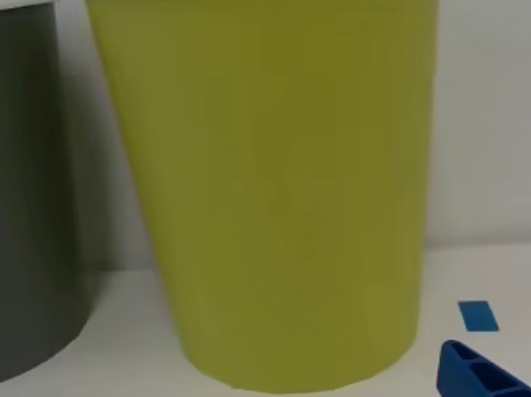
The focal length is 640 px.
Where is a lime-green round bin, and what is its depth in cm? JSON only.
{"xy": [278, 164], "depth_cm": 30.8}
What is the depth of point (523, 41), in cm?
44.2
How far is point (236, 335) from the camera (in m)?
0.356
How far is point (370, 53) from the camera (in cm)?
29.4
